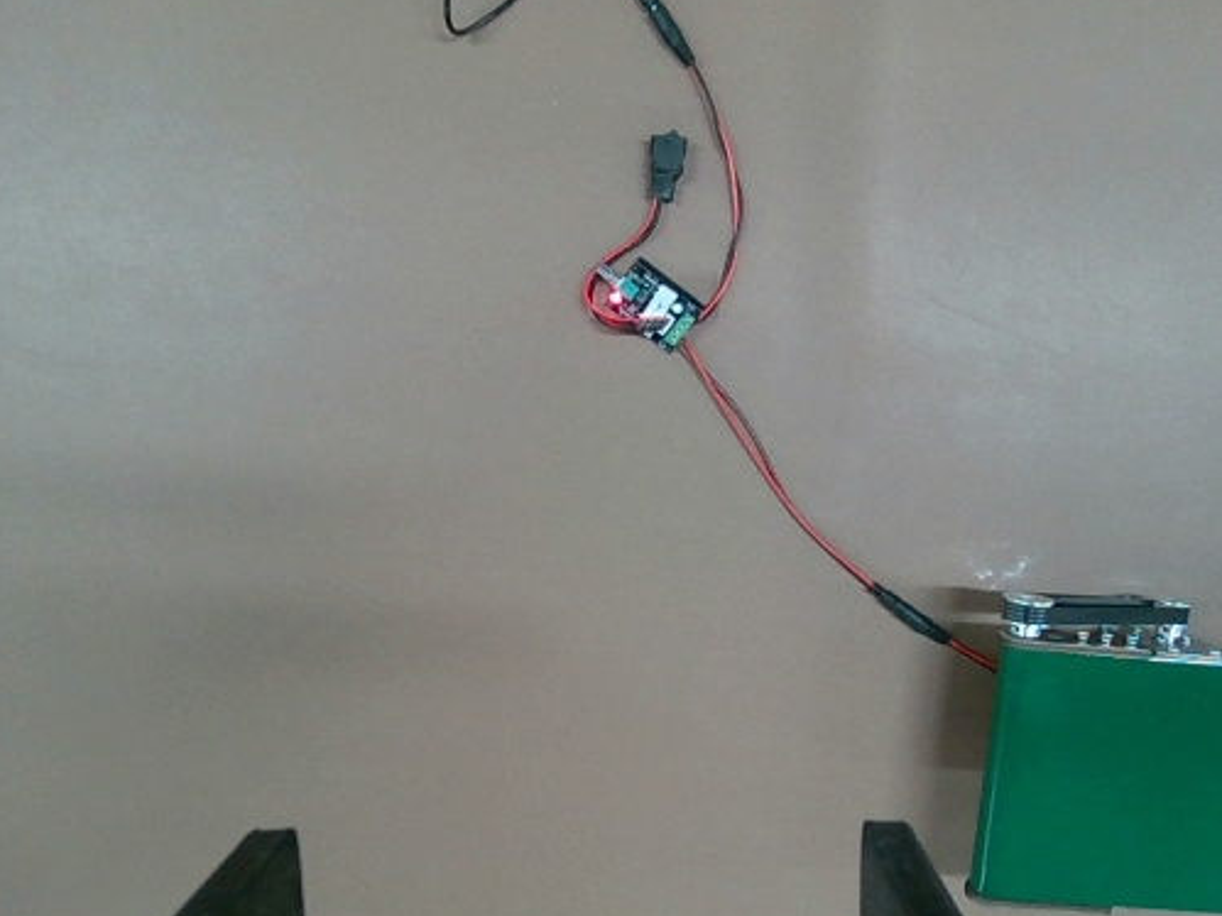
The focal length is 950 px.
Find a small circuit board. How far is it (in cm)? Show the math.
Pixel: (652, 300)
Endpoints: (621, 279), (688, 332)
Size in pixels = sqrt((688 - 621)**2 + (332 - 279)**2) = 85 px
Actual size ~ 5.0 cm
Depth = focal length * actual size / size in pixels = 950 * 5.0 / 85 = 55.9 cm
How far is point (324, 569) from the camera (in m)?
0.58
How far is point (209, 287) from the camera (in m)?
0.56
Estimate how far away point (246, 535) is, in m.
0.58
